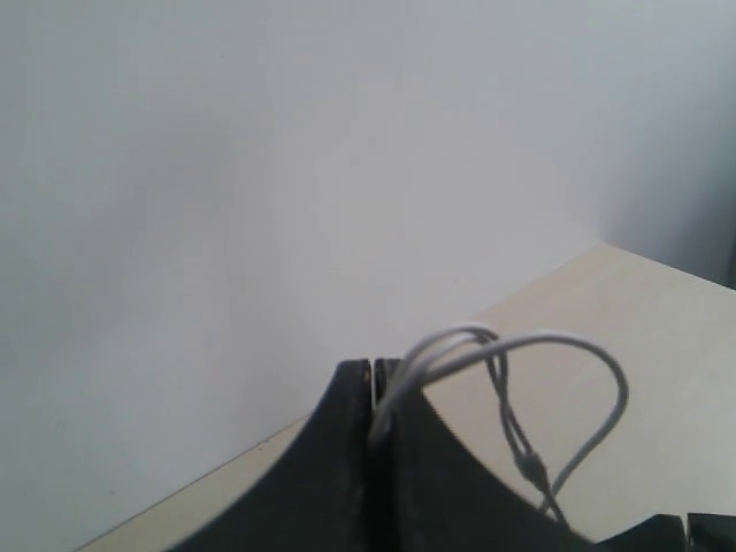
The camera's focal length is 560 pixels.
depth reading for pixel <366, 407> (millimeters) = 95
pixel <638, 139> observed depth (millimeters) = 890
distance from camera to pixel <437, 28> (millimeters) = 575
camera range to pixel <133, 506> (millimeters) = 577
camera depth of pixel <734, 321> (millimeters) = 750
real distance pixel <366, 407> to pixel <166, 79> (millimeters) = 404
